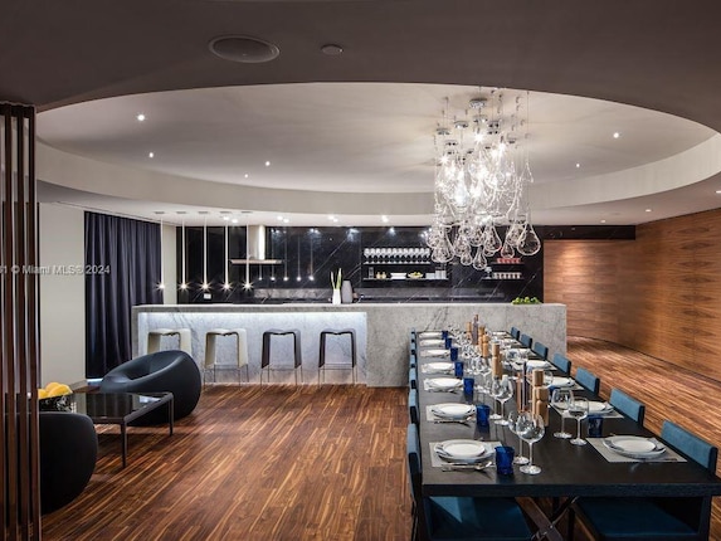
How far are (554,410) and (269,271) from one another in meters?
8.40

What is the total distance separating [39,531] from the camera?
3035 millimetres

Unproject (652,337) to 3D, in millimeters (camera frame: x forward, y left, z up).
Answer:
(10328, -5135, -1185)

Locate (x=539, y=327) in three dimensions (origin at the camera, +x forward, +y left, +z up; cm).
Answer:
(814, -248, -80)

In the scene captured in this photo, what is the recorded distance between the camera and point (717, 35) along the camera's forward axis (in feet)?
7.41

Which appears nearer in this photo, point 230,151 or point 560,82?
point 560,82

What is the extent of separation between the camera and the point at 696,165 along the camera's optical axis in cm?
591

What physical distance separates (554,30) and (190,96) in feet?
9.28

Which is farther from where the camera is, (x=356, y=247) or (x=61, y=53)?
(x=356, y=247)

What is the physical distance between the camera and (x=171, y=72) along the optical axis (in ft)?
8.50

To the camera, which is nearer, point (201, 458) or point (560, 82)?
point (560, 82)

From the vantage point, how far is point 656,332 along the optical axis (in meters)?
10.2

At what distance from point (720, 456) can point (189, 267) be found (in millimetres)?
9057

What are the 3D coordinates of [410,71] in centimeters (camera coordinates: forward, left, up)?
(262, -23, 89)

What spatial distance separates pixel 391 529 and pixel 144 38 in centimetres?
297

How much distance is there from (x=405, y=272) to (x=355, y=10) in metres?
9.43

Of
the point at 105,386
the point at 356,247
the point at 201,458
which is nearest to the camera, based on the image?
the point at 201,458

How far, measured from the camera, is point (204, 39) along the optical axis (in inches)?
88.8

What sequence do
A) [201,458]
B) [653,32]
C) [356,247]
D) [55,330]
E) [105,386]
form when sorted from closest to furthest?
[653,32]
[201,458]
[105,386]
[55,330]
[356,247]

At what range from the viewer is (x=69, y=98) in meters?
2.90

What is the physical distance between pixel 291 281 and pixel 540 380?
870 cm

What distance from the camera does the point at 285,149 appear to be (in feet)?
19.9

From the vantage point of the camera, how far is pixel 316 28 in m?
2.16
